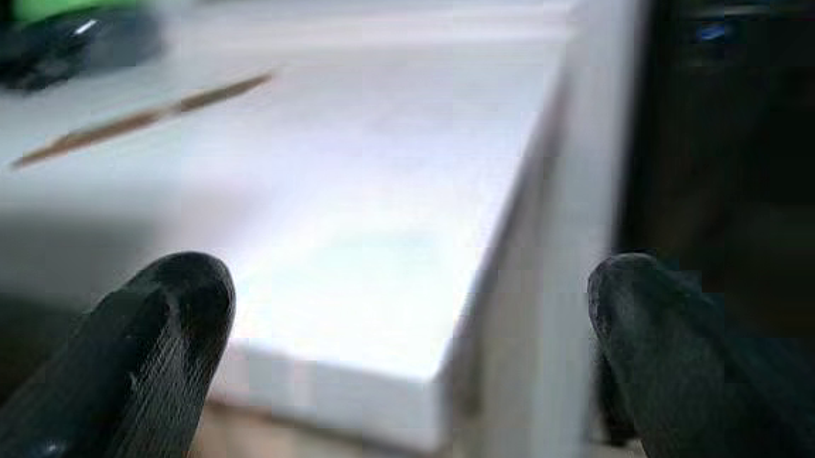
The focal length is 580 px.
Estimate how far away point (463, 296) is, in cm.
24.2
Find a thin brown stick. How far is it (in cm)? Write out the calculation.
Position in the image: (143, 120)
Edges: (17, 159), (272, 77)
Size in pixels = √((272 - 17)² + (159 - 77)²) = 268 px
Actual size ≈ 23.9 cm
Depth = focal length × actual size / size in pixels = 580 × 23.9 / 268 = 51.7 cm
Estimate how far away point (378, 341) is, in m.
0.227
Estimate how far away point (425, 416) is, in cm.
21.0
